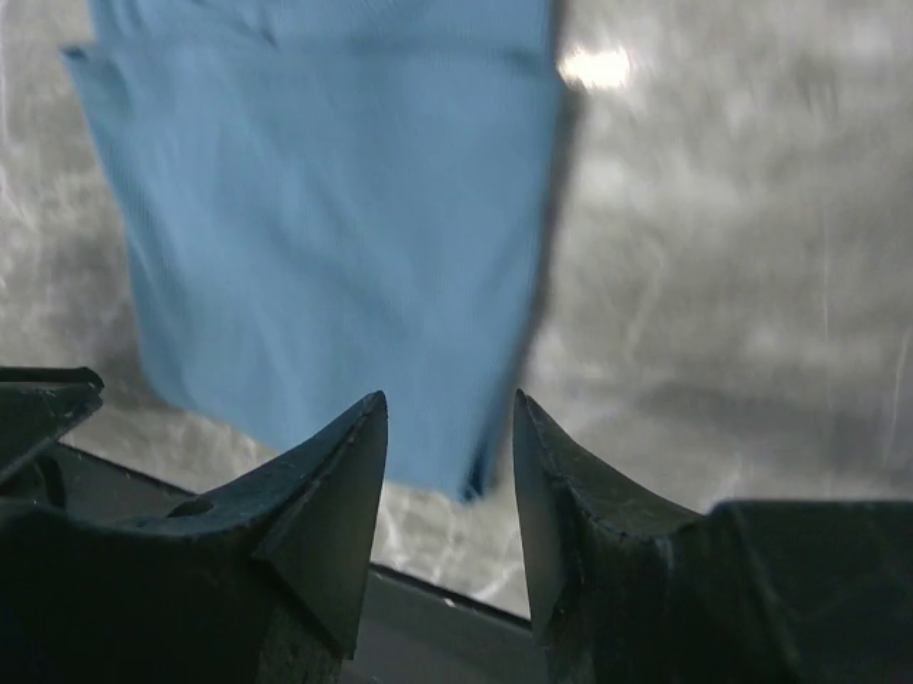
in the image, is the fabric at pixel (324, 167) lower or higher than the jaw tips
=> Higher
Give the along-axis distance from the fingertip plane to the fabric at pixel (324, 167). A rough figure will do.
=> Approximately 10 centimetres
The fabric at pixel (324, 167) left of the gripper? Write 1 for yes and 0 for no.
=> 1
